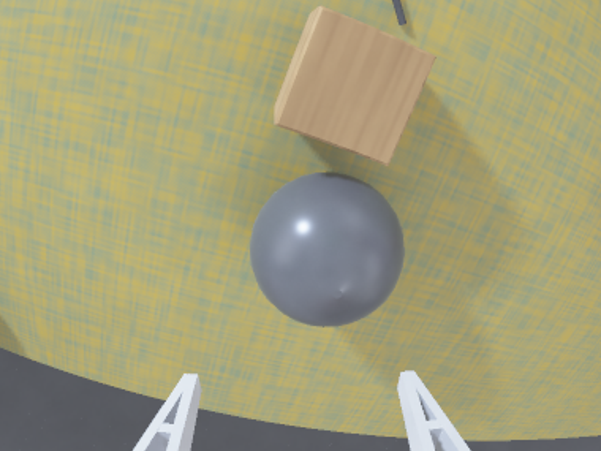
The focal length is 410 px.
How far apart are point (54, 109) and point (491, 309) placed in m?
0.302

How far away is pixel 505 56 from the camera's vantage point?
19.0 cm

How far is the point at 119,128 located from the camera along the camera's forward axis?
0.196m

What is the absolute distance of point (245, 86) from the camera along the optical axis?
19.2 cm

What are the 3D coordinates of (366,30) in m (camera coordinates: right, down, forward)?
(0.024, -0.072, 0.139)

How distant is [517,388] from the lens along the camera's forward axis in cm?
30.7

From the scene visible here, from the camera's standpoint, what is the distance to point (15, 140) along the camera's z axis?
0.192m

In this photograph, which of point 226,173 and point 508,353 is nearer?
point 226,173

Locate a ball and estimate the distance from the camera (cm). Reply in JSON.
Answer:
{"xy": [326, 249], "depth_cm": 15.6}

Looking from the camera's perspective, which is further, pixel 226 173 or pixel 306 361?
pixel 306 361

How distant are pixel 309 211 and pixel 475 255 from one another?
136mm

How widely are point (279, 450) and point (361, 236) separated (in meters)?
1.491

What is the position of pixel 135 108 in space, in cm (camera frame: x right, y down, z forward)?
(-8.4, -6.0, 19.3)

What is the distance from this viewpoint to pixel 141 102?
0.191m

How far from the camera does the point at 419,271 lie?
245 mm

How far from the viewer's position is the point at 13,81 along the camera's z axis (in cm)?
17.8

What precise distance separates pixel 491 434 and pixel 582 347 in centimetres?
12.3

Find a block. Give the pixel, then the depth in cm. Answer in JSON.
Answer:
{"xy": [351, 86], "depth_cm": 14.8}
